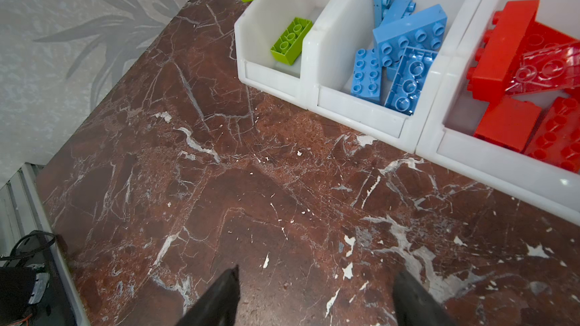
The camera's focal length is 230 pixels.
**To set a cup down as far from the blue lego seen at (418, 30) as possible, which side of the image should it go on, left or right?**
left

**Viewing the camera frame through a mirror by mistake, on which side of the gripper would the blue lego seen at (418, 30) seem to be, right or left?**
left

